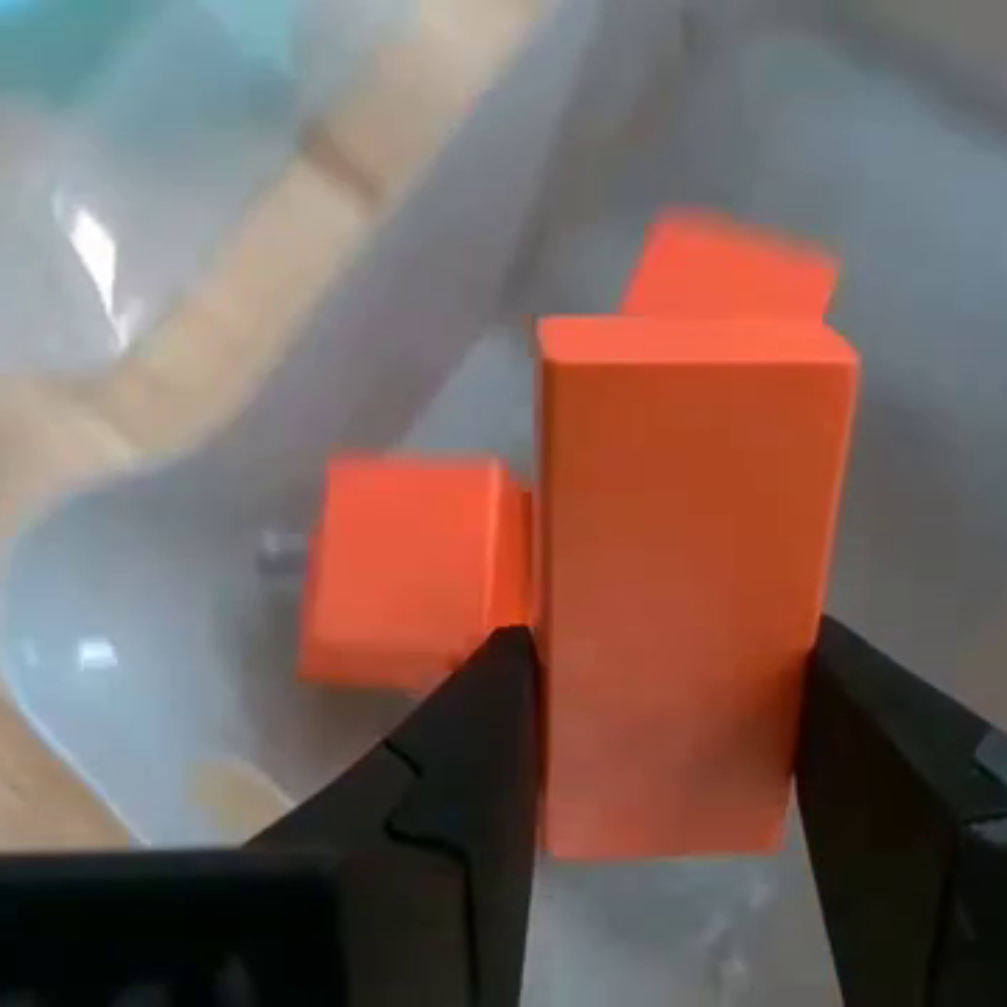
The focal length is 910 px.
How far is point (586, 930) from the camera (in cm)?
19.2
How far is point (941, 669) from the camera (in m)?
0.183
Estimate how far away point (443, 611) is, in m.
0.142
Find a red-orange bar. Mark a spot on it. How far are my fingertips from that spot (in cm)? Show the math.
Where the fingertips would meet: at (658, 659), depth: about 10.9 cm
Red-orange bar: at (695, 406), depth: about 8.2 cm
Ahead = object depth - fingertip depth = 8.2 - 10.9 = -2.7 cm
Right of the fingertips: about 0.1 cm
Down from the fingertips: about -2.7 cm
Total distance = sqrt(ahead^2 + right^2 + down^2) = sqrt((-2.7)^2 + 0.1^2 + (-2.7)^2) = 3.8 cm
